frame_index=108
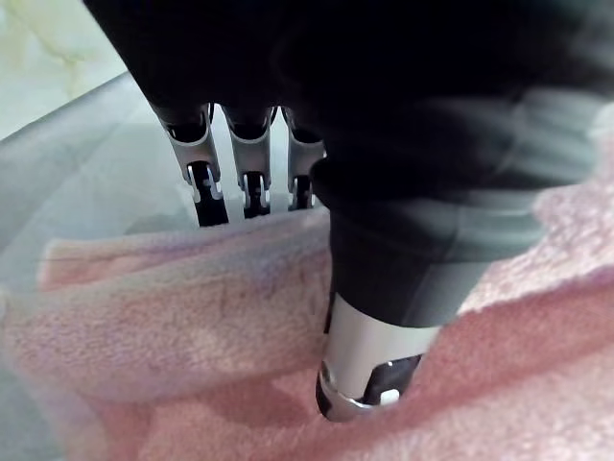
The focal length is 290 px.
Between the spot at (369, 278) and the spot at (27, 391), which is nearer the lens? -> The spot at (369, 278).
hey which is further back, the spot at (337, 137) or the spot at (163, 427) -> The spot at (163, 427).
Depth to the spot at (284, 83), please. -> Approximately 6.9 centimetres.
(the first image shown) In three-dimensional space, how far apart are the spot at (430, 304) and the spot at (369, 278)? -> Approximately 1.5 centimetres.
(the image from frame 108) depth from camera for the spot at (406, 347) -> Approximately 7.4 centimetres.
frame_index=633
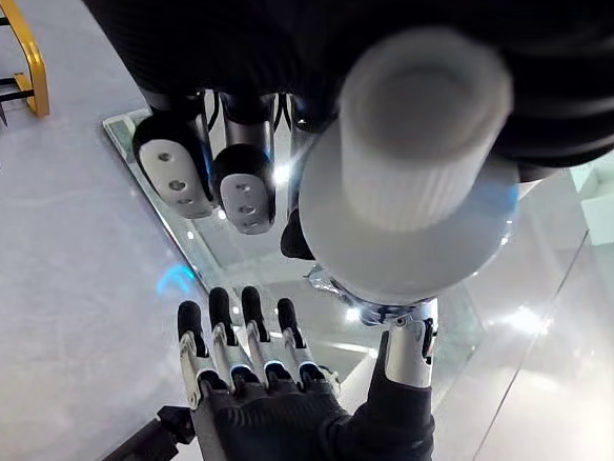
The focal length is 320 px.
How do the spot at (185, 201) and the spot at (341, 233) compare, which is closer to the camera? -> The spot at (341, 233).
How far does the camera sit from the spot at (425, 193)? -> Approximately 6.9 centimetres.
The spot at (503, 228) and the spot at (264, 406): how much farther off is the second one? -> Approximately 8.8 centimetres.
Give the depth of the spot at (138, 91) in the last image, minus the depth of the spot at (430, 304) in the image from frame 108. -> 38.0 centimetres.
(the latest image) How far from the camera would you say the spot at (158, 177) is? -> Approximately 10.3 centimetres.
